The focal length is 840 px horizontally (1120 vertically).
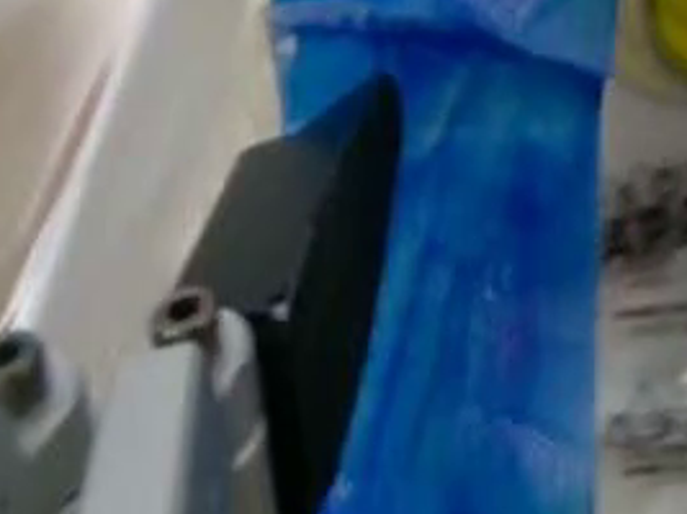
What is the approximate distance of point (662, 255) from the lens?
0.269 metres

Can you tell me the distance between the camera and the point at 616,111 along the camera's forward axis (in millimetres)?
257

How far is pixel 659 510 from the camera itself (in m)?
0.306

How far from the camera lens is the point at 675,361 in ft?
0.918
